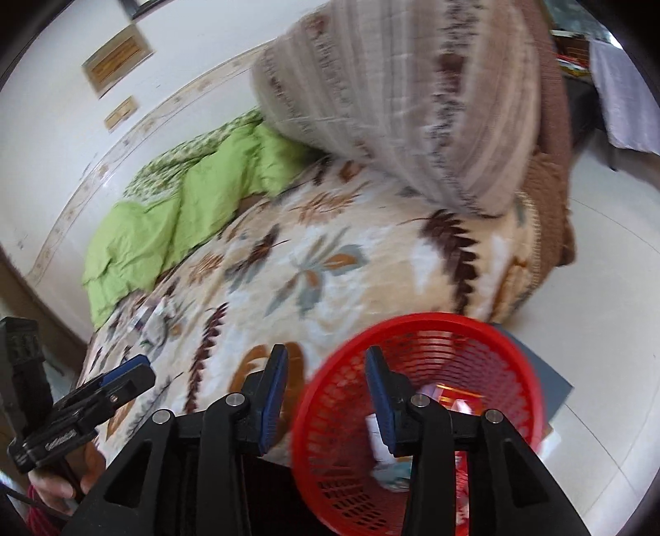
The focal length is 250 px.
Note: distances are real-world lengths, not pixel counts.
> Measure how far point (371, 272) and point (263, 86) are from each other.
612 mm
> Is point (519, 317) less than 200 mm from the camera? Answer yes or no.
no
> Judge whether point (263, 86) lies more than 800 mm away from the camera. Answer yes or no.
no
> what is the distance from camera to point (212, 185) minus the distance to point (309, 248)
295 mm
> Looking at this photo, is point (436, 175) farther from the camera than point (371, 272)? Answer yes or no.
no
